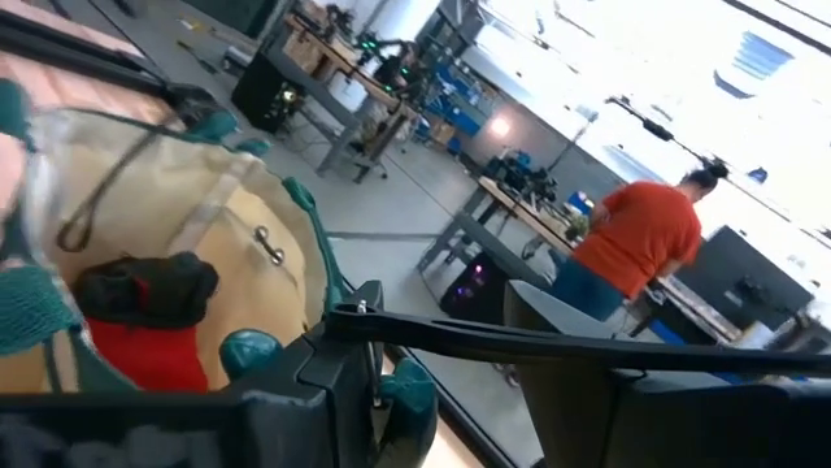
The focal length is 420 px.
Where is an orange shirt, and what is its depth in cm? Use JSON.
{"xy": [647, 235], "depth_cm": 230.5}
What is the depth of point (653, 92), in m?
4.087
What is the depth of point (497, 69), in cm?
484.6
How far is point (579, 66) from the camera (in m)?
4.416
